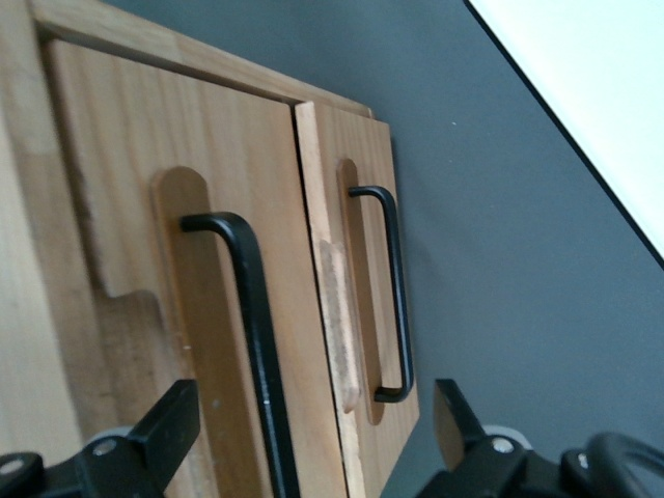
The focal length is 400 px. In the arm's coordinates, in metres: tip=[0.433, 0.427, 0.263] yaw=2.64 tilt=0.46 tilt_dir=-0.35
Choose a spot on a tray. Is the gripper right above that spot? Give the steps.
Tray: pixel (612, 92)
Where the gripper would land: (451, 250)
Gap right in the image ~ 0.124 m
Gap up in the image ~ 0.140 m
Image right, in the arm's axes = (cos(yaw), sin(yaw)) = (cos(2.64), sin(2.64)) = (-0.877, 0.481)
Image up, in the arm's axes = (-sin(yaw), cos(yaw)) = (-0.481, -0.877)
Move = gap right * image right + gap up * image up = 0.124 * (-0.877, 0.481) + 0.140 * (-0.481, -0.877) = (-0.176, -0.063) m
Target = tip + move = (0.433, 0.427) + (-0.176, -0.063) = (0.257, 0.364) m
Length of the move = sqrt((-0.176)**2 + (-0.063)**2) = 0.187 m
Lined up (within 0.02 m)? 0.187 >= 0.02, so no
